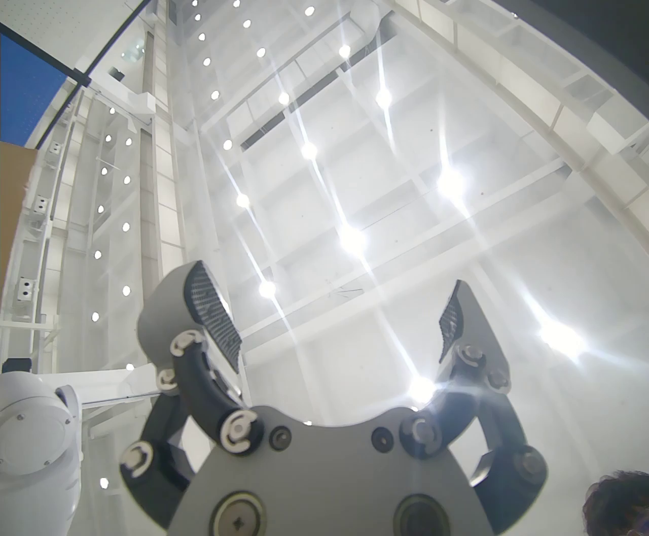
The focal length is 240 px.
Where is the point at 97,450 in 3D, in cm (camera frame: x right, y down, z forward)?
(-714.8, 558.9, 668.7)

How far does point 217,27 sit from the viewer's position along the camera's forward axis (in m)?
8.790

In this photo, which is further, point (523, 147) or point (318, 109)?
point (318, 109)

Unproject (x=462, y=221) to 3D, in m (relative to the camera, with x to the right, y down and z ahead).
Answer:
(3.189, -1.131, 5.832)

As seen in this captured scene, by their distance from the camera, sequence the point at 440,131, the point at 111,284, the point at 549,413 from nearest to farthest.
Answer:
the point at 549,413 → the point at 440,131 → the point at 111,284

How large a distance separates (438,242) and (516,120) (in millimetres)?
3243

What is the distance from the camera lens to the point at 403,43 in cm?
662.0

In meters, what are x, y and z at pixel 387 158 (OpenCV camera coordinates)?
(1.559, -3.016, 6.592)

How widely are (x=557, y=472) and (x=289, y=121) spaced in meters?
11.414

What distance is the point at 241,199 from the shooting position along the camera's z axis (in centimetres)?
800.2

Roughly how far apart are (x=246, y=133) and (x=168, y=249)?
15.644ft

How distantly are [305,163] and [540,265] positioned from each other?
660.3cm

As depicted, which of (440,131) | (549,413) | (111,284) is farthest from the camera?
(111,284)

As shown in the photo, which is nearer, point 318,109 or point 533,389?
point 533,389

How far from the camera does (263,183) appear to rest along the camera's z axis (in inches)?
309.50

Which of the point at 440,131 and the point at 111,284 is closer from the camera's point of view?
the point at 440,131

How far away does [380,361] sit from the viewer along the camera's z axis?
19.540ft

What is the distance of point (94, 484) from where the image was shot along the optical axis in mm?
6471

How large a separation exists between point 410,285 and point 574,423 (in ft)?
14.113

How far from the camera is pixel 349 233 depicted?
6721 millimetres

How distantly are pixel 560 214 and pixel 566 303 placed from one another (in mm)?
1903

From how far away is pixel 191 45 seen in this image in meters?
9.282

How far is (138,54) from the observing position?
28.713 ft
